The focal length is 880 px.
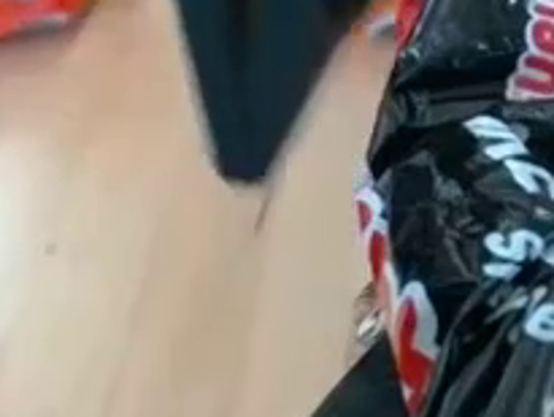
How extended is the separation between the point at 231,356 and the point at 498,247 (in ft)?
0.779

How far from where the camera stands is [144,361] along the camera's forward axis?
315mm

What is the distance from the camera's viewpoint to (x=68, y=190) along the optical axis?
0.398 m

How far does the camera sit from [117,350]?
12.67 inches

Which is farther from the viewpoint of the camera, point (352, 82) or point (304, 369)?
point (352, 82)

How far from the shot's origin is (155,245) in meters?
0.359

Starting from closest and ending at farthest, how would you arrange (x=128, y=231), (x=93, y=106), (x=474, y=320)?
(x=474, y=320)
(x=128, y=231)
(x=93, y=106)

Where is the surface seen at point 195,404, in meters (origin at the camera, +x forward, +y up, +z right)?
(0.296, -0.064, -0.026)

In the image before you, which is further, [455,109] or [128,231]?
[128,231]

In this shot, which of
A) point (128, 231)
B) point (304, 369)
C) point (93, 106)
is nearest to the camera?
point (304, 369)

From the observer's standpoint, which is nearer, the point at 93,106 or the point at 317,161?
the point at 317,161

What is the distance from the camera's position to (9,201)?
40.4cm

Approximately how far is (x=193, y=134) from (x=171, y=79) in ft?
0.162

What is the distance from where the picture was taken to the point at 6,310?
35.1 cm

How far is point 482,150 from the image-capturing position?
86 mm

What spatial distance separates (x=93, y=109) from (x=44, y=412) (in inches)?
7.00

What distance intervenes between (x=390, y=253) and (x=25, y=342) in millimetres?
273

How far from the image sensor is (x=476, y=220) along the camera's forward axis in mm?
81

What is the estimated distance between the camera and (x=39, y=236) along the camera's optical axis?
1.244 ft

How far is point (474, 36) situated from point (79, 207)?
0.313 meters

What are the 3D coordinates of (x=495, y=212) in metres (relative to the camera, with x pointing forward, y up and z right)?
(0.080, 0.000, 0.020)

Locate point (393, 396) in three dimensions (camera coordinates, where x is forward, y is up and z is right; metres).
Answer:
(0.080, -0.017, 0.011)

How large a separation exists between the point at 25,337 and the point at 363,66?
191 millimetres
